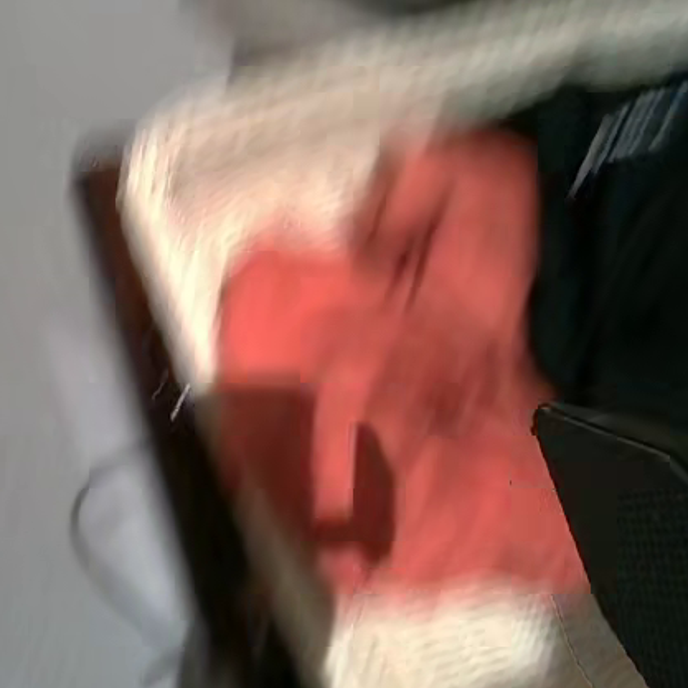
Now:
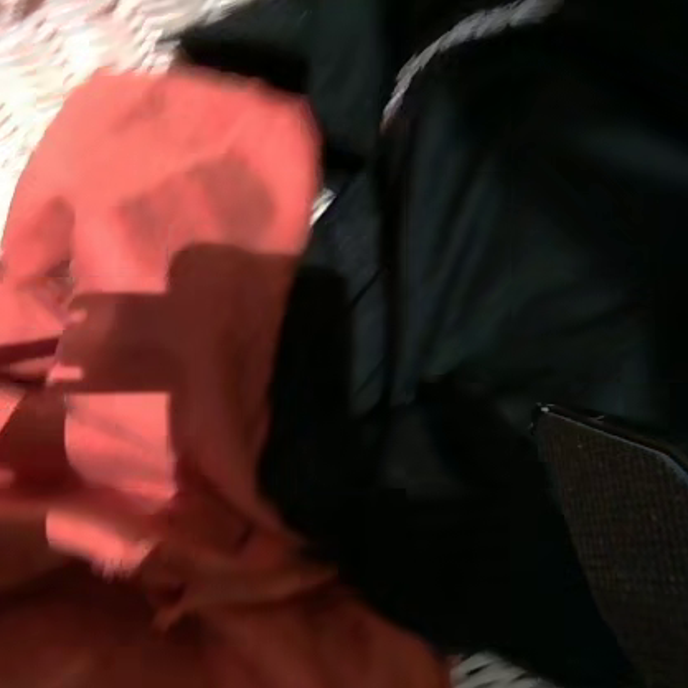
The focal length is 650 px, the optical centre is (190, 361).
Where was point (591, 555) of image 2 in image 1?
on the gripper
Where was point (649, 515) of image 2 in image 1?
on the gripper
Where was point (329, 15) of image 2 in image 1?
[556, 92]
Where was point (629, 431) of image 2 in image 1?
on the gripper
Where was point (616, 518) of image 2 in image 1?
on the gripper
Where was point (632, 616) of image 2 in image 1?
on the gripper
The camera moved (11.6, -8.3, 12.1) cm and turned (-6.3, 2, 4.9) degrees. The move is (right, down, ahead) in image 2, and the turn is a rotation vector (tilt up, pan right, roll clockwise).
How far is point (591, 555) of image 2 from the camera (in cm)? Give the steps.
Same point in image 1: it moves with the camera, so can't triangulate
Depth ≈ 9.2 cm
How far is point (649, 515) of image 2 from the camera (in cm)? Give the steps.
Same point in image 1: it moves with the camera, so can't triangulate
Depth ≈ 7.9 cm
